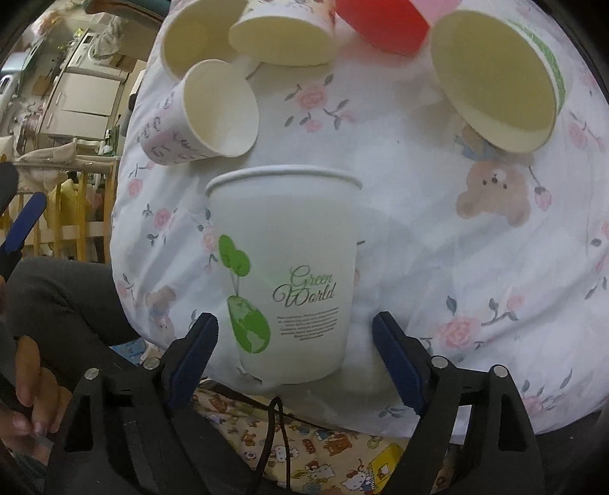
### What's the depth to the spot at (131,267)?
0.205 m.

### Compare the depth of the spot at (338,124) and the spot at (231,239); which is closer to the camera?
The spot at (231,239).

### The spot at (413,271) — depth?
0.106 m.

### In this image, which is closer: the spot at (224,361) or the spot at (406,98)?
The spot at (406,98).

